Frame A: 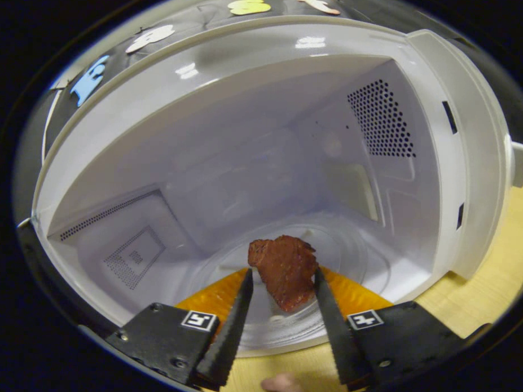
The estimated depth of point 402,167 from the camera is 9.5 centimeters.
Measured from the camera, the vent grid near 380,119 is 9.3 centimeters away.
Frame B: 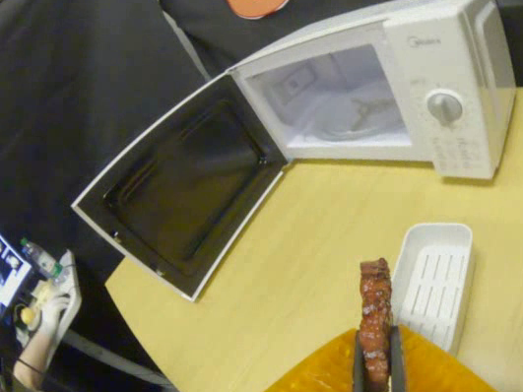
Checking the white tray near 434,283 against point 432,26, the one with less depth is point 432,26.
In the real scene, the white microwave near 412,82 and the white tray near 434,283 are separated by 24.6 centimeters, point to point.
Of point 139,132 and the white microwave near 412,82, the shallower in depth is the white microwave near 412,82.
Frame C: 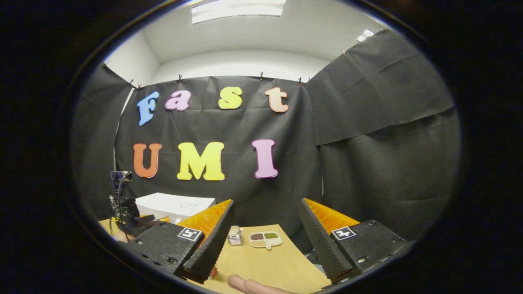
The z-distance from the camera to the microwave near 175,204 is 49.7 centimeters.
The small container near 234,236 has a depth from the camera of 52.4 centimeters.
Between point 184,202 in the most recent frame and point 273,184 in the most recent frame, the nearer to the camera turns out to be point 184,202 in the most recent frame.
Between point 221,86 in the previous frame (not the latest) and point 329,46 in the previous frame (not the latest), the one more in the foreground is point 329,46 in the previous frame (not the latest).
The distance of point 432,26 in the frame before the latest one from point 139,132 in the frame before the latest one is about 114.5 centimeters.
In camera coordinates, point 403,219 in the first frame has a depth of 11.5 centimeters.
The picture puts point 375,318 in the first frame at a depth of 4.9 centimeters.
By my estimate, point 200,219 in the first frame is 33.8 centimeters from the camera.
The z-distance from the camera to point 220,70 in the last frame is 118.9 centimeters.
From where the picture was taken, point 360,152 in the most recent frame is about 60.7 centimeters away.
